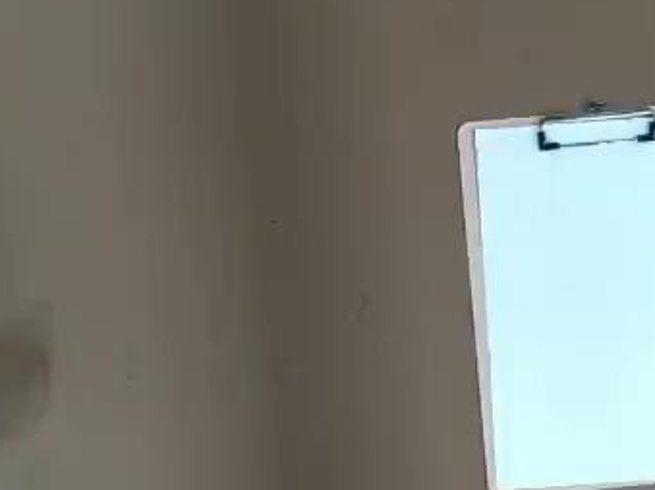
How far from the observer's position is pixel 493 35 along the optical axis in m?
0.611

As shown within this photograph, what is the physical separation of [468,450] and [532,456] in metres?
0.053

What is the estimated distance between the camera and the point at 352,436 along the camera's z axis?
0.610 m

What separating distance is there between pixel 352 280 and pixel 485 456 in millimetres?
183

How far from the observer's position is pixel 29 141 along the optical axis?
641 millimetres

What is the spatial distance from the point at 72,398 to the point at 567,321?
41.5cm

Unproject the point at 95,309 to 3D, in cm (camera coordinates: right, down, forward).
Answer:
(-19.0, 5.5, 63.2)

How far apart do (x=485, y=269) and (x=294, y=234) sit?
159 millimetres

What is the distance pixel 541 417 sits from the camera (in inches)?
23.50

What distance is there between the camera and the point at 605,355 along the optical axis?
594 millimetres

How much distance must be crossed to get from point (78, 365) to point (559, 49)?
1.547 ft

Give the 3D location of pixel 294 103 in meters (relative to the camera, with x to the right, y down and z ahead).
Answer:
(-0.025, -0.114, 0.623)

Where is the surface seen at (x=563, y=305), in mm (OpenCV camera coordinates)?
(194, 50, 598)

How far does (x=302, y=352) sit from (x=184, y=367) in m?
0.098

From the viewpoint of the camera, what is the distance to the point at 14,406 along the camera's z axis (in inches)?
25.02

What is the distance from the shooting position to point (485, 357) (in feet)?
1.977

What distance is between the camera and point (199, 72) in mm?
631

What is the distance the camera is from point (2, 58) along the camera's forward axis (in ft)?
2.117
